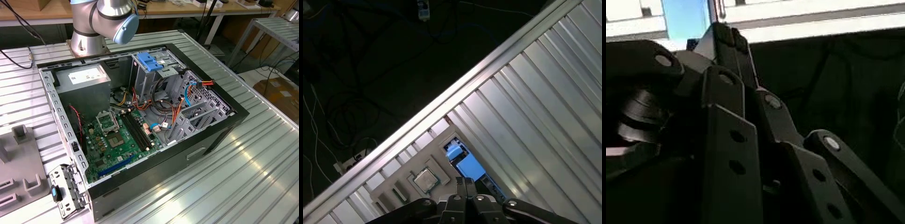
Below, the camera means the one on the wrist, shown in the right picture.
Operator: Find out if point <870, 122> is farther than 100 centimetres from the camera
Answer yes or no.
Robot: yes
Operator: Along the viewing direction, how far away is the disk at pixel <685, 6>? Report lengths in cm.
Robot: 17.8 centimetres
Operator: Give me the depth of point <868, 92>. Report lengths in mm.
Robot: 1431 millimetres
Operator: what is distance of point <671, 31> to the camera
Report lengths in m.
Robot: 0.185 metres
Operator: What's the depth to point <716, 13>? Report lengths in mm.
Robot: 189 millimetres
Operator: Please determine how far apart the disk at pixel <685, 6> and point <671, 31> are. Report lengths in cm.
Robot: 1.3 centimetres
